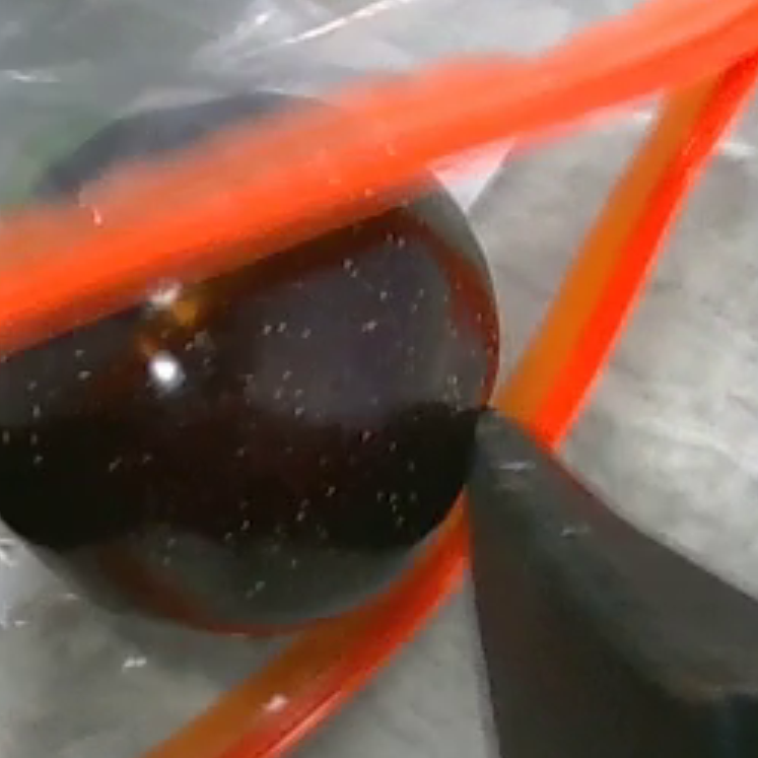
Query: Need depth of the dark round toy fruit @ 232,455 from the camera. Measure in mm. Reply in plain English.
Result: Measured from the camera, the dark round toy fruit @ 232,455 is 126 mm away.
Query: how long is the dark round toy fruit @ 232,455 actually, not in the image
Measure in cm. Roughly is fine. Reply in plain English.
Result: The length of the dark round toy fruit @ 232,455 is about 6 cm.
